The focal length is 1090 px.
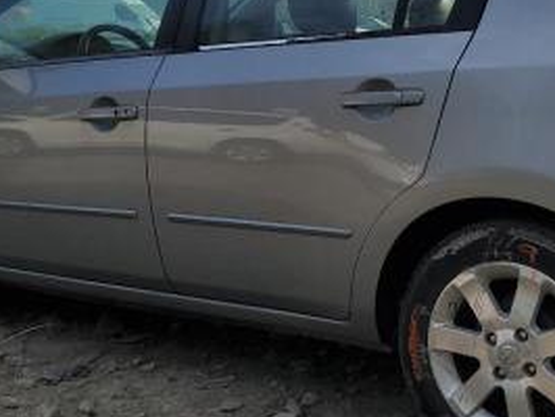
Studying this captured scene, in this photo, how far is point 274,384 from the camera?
3.91m

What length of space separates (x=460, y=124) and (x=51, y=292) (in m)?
2.03

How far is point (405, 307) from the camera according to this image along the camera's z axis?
3.17 metres

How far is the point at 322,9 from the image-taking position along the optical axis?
3.41m

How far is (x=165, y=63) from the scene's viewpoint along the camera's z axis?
3.73 m

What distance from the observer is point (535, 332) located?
293 cm

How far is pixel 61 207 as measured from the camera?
407 cm

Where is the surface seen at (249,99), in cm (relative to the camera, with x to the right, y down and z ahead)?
(-9, -35, 345)

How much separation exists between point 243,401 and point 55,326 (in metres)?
1.23

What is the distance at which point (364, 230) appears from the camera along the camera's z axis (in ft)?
10.6

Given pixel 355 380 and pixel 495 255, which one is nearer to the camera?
pixel 495 255

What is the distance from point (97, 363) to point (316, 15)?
5.45 feet

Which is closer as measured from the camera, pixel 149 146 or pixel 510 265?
pixel 510 265

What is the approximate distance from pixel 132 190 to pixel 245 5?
755 mm

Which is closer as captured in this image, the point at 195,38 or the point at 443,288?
the point at 443,288

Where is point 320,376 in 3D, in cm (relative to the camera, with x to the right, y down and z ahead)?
(16, 61, 396)

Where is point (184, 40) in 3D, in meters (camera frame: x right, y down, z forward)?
(-0.31, -0.57, 3.73)

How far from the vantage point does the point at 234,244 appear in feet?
11.7

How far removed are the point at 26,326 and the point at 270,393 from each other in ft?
4.51

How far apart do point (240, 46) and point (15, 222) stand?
1.29 meters

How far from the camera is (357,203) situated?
127 inches
